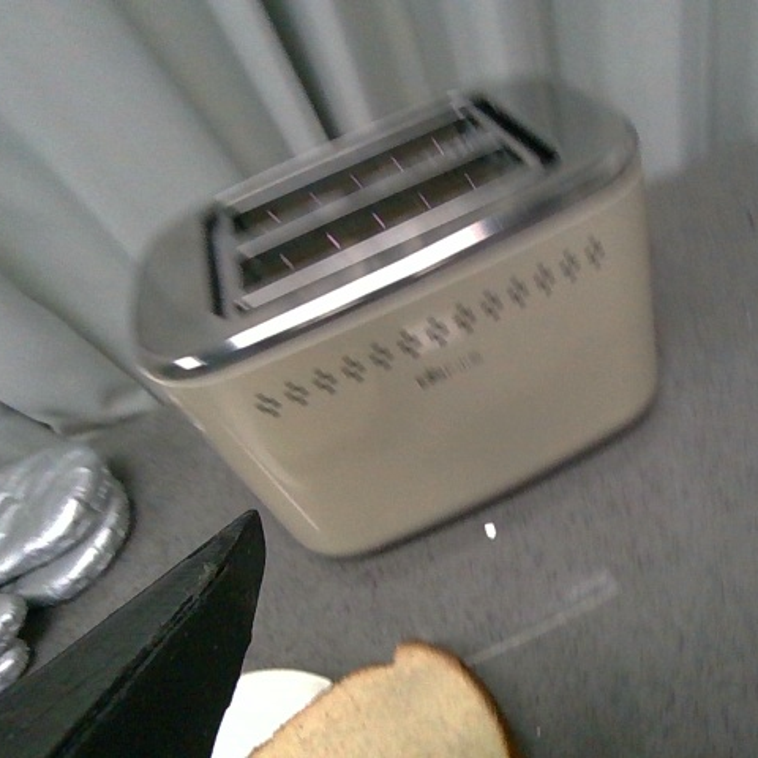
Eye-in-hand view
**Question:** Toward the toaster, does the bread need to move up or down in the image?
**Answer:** up

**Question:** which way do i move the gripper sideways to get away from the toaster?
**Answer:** right

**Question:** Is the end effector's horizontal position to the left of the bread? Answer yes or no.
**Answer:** no

